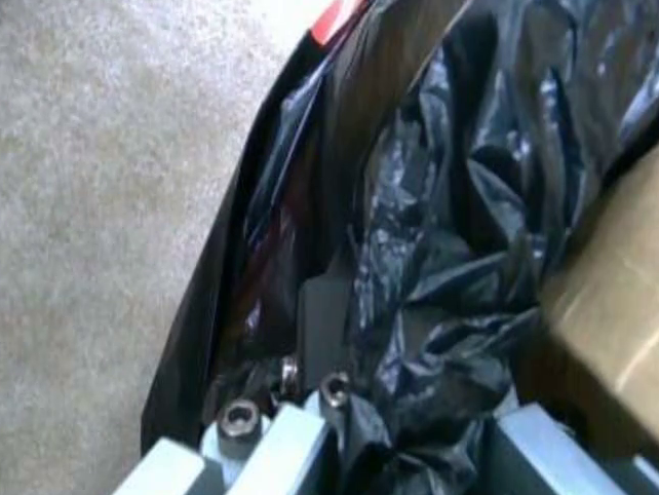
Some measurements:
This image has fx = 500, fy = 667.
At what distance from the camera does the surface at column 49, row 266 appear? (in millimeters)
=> 400 mm
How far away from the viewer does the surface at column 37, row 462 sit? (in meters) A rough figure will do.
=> 0.35 m
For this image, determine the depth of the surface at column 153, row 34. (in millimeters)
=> 542 mm
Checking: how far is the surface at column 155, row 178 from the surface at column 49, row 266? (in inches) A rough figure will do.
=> 5 in
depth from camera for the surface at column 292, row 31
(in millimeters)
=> 663 mm
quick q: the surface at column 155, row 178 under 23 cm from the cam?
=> no
